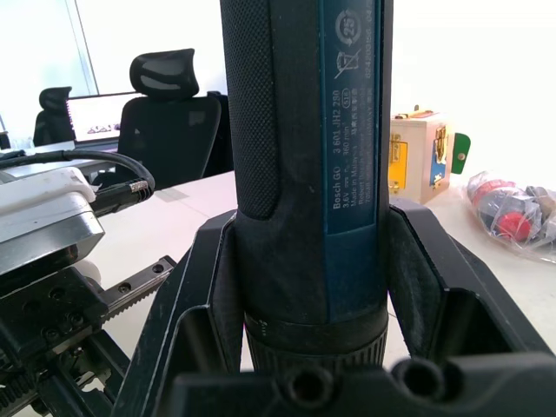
**Between point [465, 224] and point [375, 46], which is nearer the lens? Use a full sentence.**
Weighing point [375, 46] against point [465, 224] for camera distance, the nearer is point [375, 46].

**Estimate depth: point [257, 31]. Use mm. Use a full sentence.**
Point [257, 31] sits 65 millimetres from the camera.

**Point [315, 264] — depth, in mm? Use a full sentence.**
By my estimate, point [315, 264] is 74 millimetres from the camera.

**Estimate the camera's range to point [254, 192]. Use mm. Use a full sentence.**
Relative to the camera, point [254, 192] sits at a depth of 75 millimetres.

**Taking 39 millimetres as the threshold, is point [242, 122] beyond it from the camera? (Y/N)**
Y.

**Tell me the distance between the camera and point [264, 105]. Use mm. Use a full sentence.**
From the lens, point [264, 105] is about 68 millimetres away.

**Between point [375, 46] and point [254, 192], what's the distance, in mm? Use a full sentence.**
The 3D distance between point [375, 46] and point [254, 192] comes to 39 millimetres.

